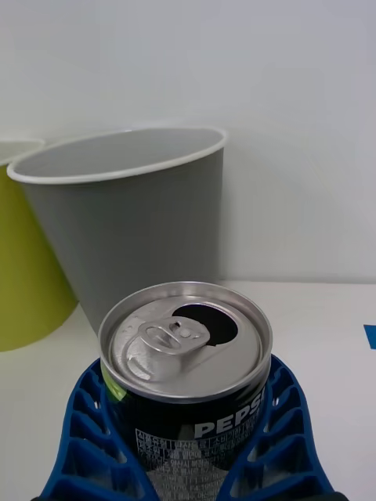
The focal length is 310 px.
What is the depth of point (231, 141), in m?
0.37
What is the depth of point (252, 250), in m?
0.45
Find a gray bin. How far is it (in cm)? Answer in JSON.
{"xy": [113, 218], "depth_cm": 23.8}
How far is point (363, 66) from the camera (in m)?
0.31
